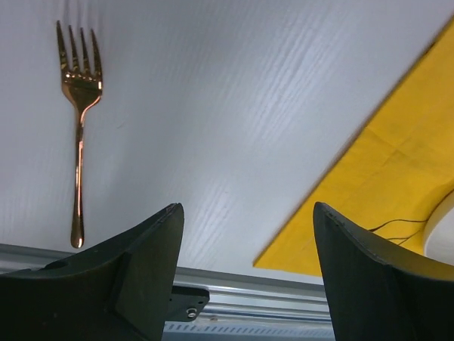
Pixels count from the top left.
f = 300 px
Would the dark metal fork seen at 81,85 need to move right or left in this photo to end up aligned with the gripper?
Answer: right
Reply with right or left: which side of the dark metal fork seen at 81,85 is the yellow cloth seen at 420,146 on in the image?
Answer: right
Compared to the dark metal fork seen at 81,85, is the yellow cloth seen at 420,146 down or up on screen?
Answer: down
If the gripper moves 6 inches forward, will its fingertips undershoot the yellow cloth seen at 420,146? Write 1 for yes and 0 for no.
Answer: 0
